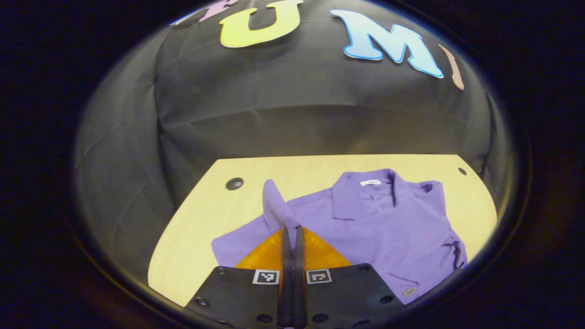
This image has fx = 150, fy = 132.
distance from camera to the surface at column 290, row 80 (millimetres): 352
Distance (the surface at column 401, row 223, the surface at column 312, row 124) (millimetres): 382
further back: the surface at column 232, row 194 or the surface at column 296, row 103: surface at column 296, row 103
the surface at column 312, row 124 distance to camera (millimetres): 426
nearest to cam (the surface at column 401, row 223|the surface at column 356, row 119): surface at column 401, row 223
